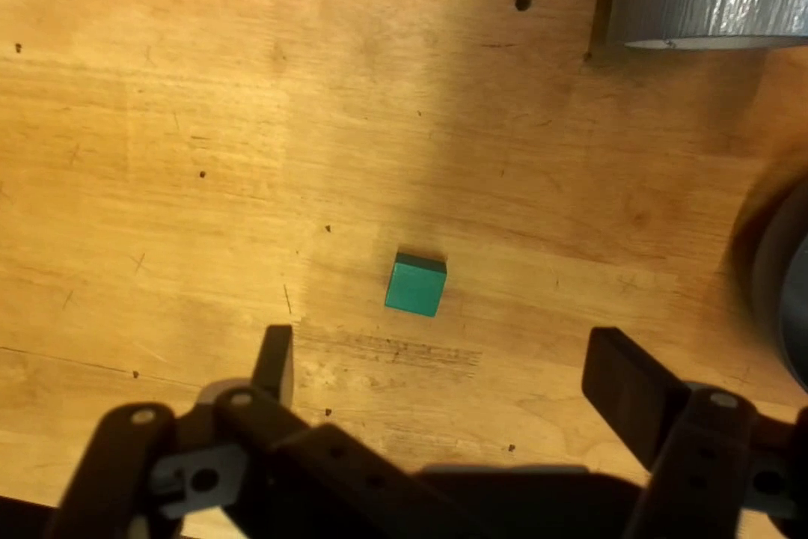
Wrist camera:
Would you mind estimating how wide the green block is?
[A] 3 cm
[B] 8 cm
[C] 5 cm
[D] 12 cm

A

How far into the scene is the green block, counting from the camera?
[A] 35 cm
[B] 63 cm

A

